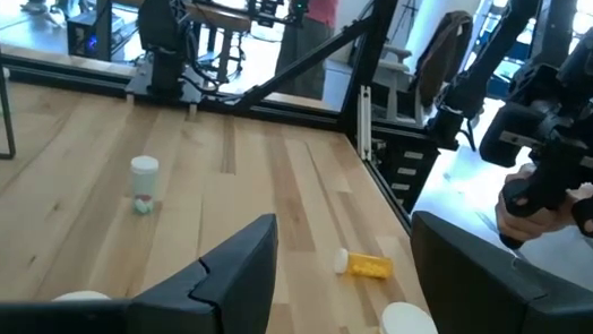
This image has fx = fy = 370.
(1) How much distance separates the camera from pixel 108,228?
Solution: 38.7 cm
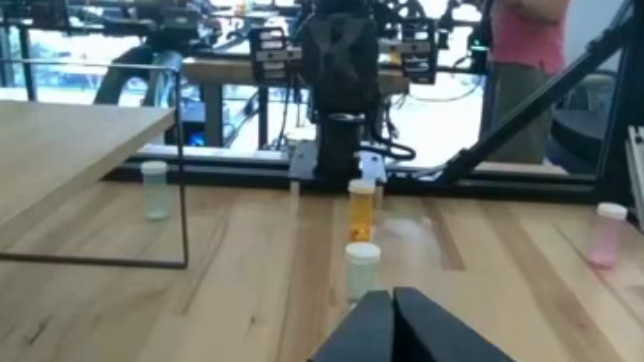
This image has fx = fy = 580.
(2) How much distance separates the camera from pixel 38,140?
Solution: 38.2 cm
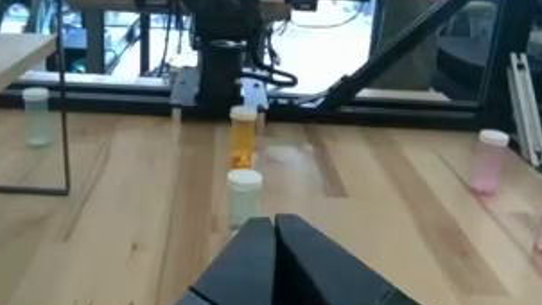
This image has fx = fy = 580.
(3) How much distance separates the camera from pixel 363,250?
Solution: 48.7 cm
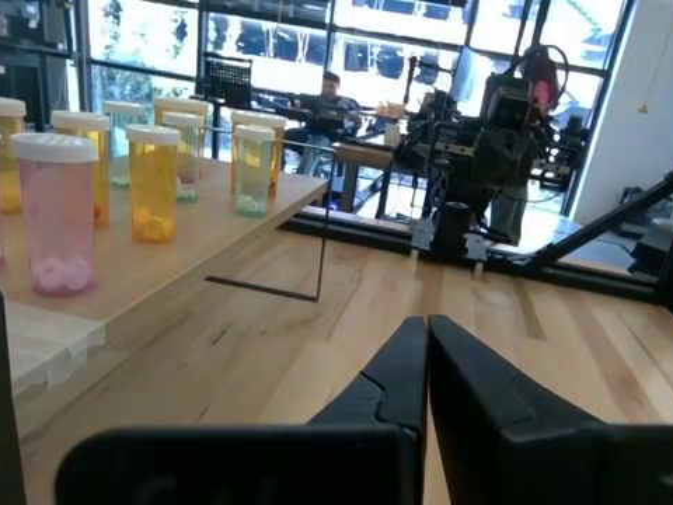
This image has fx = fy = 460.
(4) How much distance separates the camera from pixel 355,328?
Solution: 49.7 cm
